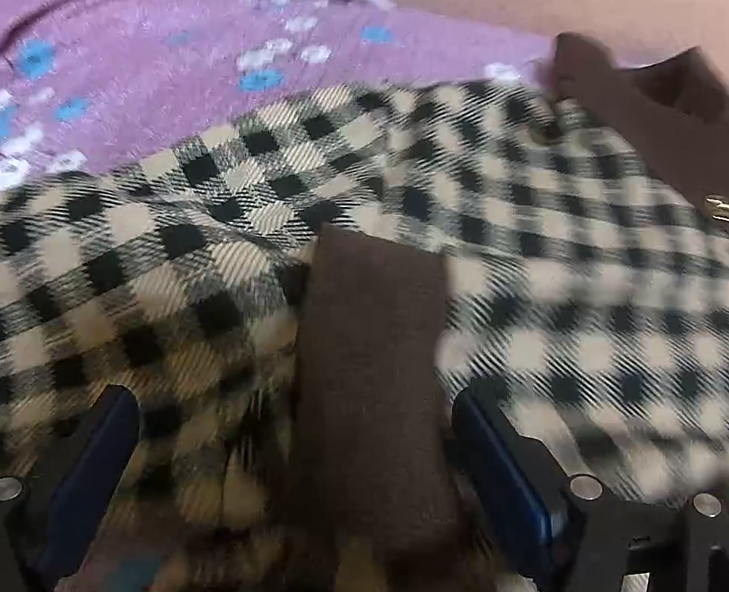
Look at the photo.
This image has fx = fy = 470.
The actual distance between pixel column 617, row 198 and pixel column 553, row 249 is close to 5.2 cm.
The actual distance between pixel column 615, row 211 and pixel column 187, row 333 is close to 17.2 cm.
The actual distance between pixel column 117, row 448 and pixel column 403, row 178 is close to 13.9 cm.
